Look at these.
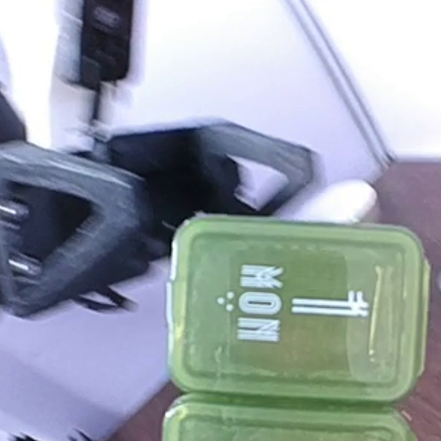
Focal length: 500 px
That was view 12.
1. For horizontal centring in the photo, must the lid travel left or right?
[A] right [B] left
[B] left
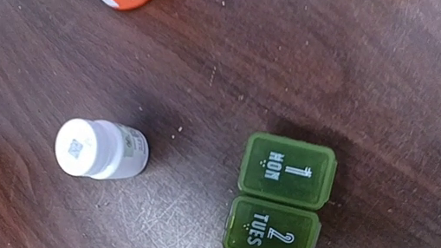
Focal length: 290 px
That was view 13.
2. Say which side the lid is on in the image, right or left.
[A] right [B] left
[B] left
